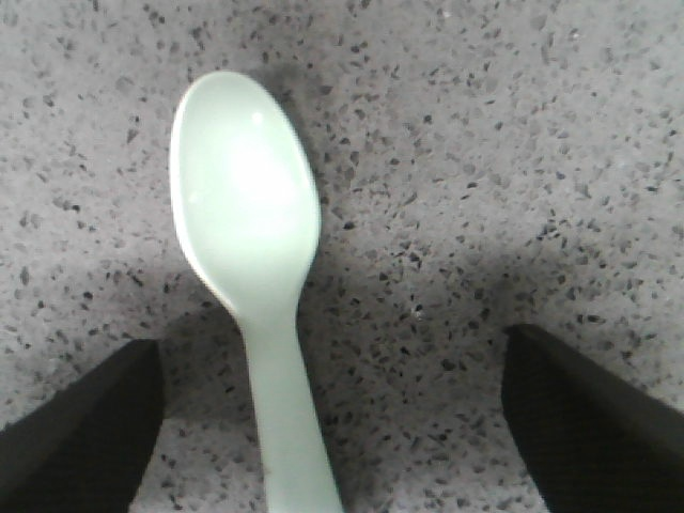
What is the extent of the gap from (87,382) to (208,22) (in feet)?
0.284

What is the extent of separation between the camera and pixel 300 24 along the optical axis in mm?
130

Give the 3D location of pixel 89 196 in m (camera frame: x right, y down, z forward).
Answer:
(-0.059, -0.009, 0.129)

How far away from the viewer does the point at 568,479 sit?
8.4 cm

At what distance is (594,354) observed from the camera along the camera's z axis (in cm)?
13.3

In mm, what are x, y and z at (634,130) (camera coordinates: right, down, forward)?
(76, -26, 133)

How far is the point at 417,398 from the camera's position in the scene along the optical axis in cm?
13.2

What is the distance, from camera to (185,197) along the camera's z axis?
4.72 inches

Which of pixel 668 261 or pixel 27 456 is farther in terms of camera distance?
pixel 668 261

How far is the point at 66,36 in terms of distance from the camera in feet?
0.422

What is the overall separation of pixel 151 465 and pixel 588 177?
4.66 inches

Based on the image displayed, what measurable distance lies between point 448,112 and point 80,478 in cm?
10.8

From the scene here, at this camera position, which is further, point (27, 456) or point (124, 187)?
point (124, 187)

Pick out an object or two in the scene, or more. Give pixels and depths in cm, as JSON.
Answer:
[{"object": "spoon", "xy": [250, 215], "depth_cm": 11.9}]

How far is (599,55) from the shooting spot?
0.437ft

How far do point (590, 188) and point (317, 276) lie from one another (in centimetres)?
7.2

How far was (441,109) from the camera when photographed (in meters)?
0.132
